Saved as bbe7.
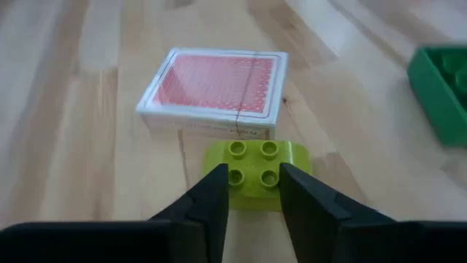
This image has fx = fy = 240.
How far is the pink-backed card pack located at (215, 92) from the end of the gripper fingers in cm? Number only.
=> 6.9
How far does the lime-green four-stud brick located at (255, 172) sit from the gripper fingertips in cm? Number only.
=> 0.5
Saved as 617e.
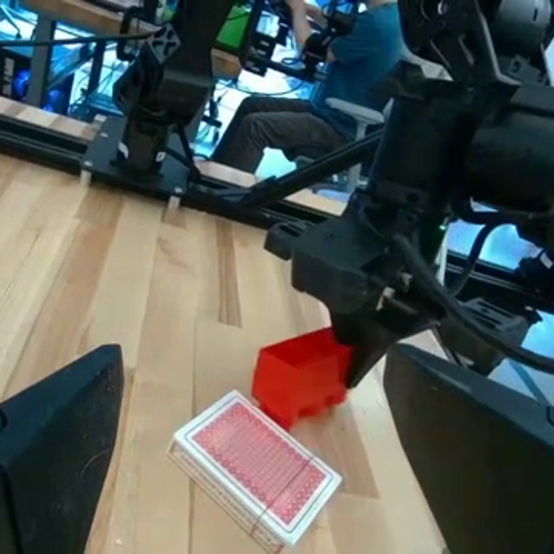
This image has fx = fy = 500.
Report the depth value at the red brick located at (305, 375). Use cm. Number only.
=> 33.7
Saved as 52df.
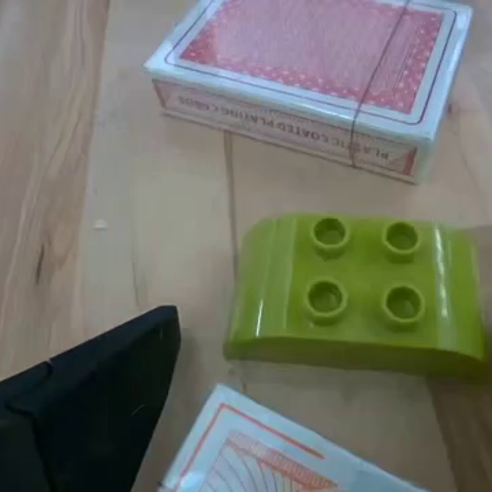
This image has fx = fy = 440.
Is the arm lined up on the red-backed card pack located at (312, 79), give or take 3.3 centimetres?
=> No
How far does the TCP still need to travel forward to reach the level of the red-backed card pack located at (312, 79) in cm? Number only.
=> 4.8
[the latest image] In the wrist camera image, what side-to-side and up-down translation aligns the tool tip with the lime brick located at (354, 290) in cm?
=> 0.0 to the right, 1.4 up
